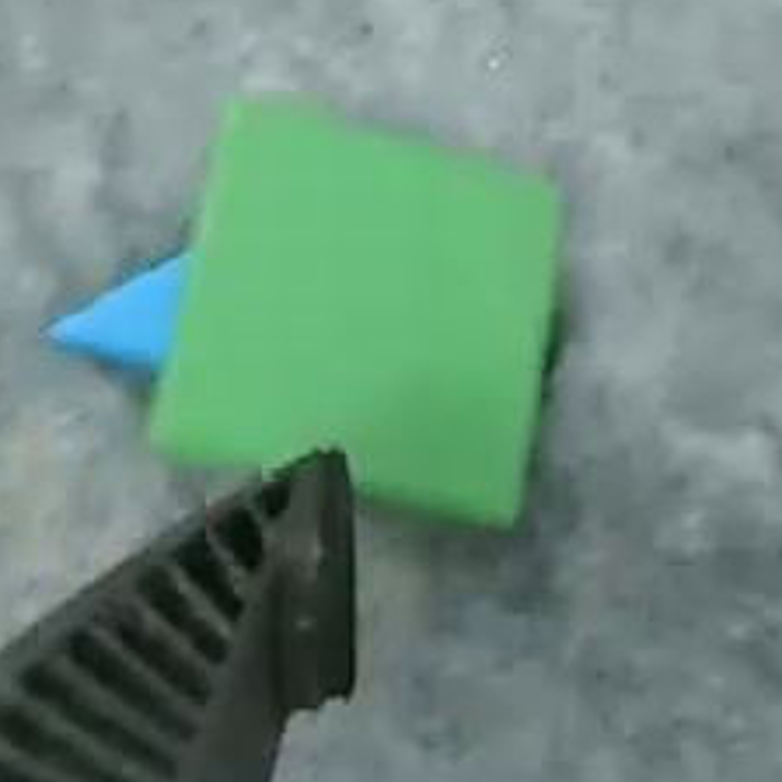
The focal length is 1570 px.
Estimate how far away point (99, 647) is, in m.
0.099
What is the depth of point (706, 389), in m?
0.171
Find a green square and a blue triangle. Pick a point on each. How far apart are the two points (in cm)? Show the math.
Green square: at (371, 274), depth ≈ 14.8 cm
Blue triangle: at (123, 329), depth ≈ 15.2 cm
Offset in the image plane ≈ 2.5 cm
Depth offset = 15.2 − 14.8 = 0.4 cm
Distance = √(offset in the image plane² + depth offset²) = √(2.5² + 0.4²) = 2.5 cm
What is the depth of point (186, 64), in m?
0.167
